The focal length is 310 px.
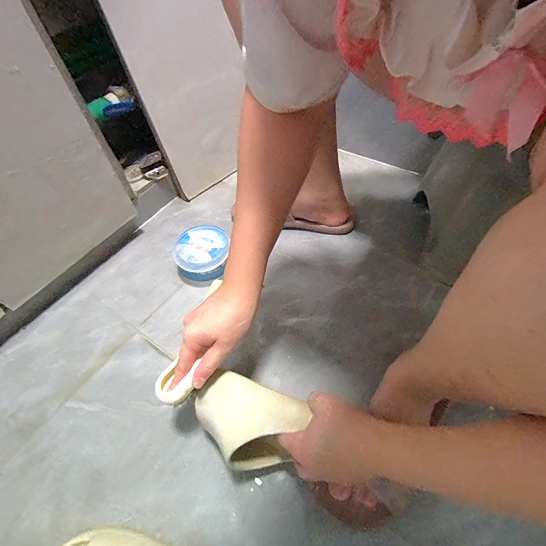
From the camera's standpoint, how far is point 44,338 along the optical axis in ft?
1.766

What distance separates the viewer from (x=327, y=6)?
8.67 inches

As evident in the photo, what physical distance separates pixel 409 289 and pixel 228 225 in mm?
412

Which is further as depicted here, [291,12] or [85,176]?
[85,176]

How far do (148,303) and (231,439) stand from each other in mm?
326

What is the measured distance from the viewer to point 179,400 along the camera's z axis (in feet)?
1.186

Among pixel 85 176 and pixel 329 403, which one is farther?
pixel 85 176

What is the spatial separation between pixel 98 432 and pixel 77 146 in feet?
1.447

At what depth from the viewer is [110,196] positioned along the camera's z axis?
1.890 ft

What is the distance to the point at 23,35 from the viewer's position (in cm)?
40.0

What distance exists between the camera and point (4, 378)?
496mm

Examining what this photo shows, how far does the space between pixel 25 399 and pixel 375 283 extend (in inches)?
23.97

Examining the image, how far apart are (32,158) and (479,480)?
0.651 meters

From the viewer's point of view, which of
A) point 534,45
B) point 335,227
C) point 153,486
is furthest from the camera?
point 335,227

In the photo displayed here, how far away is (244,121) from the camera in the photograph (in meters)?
0.327

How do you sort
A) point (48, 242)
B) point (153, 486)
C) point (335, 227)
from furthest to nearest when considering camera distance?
1. point (335, 227)
2. point (48, 242)
3. point (153, 486)

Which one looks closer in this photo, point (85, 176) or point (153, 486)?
point (153, 486)

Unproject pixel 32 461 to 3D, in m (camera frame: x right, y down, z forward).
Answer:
(-0.333, 0.260, 0.425)

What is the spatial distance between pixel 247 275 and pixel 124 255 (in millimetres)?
400

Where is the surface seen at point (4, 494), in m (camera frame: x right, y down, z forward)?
(-0.348, 0.287, 0.399)

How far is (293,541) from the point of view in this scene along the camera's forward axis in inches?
14.52

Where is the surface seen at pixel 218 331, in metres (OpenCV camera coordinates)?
(-0.063, 0.067, 0.355)

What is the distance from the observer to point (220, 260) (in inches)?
22.75
